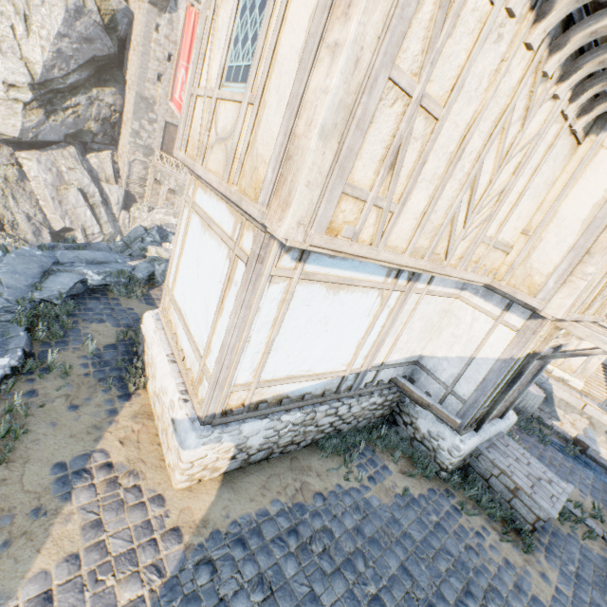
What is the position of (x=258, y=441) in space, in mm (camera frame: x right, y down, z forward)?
(-723, 2215, 4871)

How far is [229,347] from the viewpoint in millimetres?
3771

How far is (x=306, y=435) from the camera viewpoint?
5.67 m

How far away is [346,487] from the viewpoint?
5.42 metres

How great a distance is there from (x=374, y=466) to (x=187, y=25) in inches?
1458

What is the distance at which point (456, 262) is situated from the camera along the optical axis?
14.8ft

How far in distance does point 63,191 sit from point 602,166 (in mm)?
32885

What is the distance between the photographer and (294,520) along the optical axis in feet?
15.1

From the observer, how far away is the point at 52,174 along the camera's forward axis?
81.7ft

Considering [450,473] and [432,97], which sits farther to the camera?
[450,473]

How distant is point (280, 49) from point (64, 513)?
5652 millimetres

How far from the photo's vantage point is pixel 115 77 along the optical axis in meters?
27.2

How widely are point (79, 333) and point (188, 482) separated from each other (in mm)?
4100

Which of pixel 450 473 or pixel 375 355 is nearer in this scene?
pixel 375 355

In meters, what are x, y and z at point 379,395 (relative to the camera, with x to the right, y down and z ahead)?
(1.67, 2.01, 6.66)

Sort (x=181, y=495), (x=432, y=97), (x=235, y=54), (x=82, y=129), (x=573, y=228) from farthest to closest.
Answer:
(x=82, y=129) → (x=573, y=228) → (x=181, y=495) → (x=235, y=54) → (x=432, y=97)

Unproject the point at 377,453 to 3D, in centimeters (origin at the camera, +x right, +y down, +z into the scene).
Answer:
(156, 318, 643)

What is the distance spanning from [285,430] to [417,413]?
3.39 metres

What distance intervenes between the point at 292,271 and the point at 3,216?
2956cm

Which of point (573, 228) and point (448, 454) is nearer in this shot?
point (573, 228)

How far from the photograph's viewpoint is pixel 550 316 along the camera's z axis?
4.90 metres

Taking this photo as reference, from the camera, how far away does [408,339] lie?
6.32 metres

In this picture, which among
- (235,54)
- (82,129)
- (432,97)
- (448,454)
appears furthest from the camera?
(82,129)
